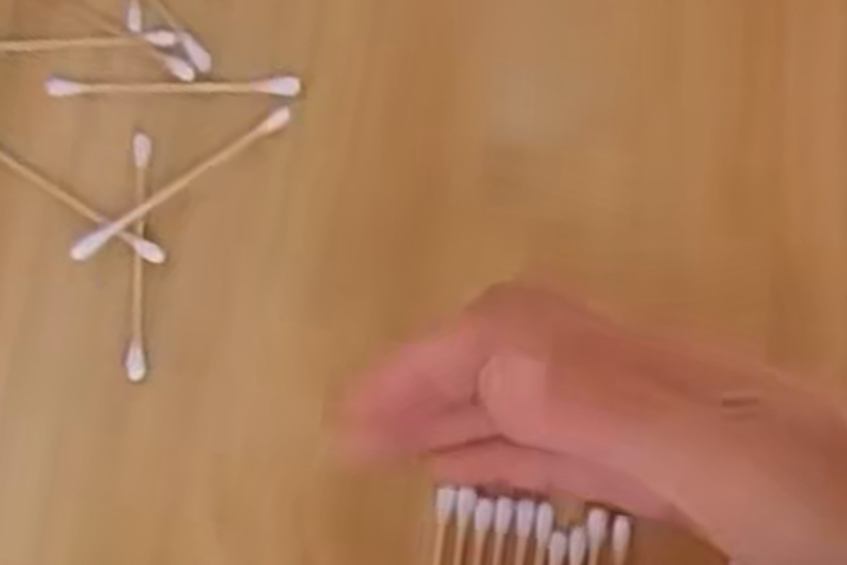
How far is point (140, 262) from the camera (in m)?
0.376
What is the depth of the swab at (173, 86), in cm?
38.8
